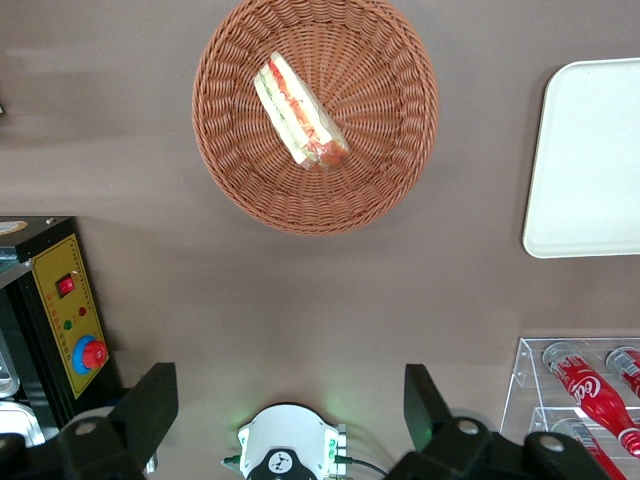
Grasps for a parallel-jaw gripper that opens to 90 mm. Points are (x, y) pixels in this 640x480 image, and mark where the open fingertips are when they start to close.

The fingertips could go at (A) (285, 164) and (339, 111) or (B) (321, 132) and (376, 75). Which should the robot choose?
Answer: A

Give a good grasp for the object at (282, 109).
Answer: [[280, 148], [327, 108]]

